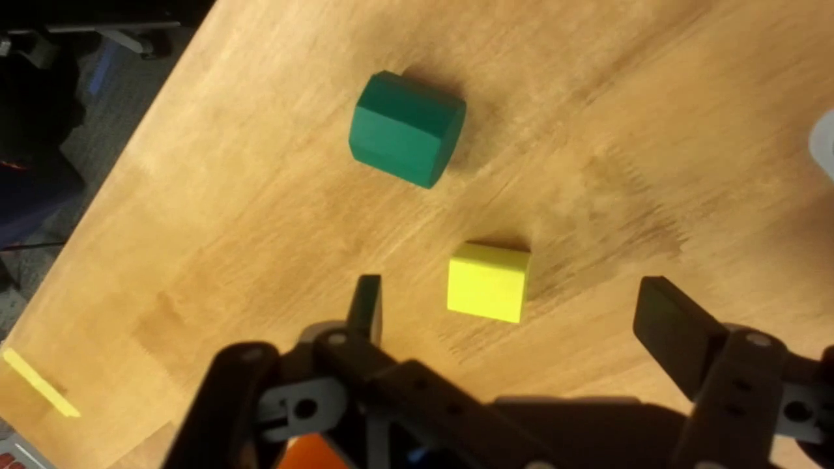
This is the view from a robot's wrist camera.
how wide would u say the yellow cube is

The true width of the yellow cube is 3 cm.

depth of the yellow cube

From the lens, the yellow cube is about 21 cm away.

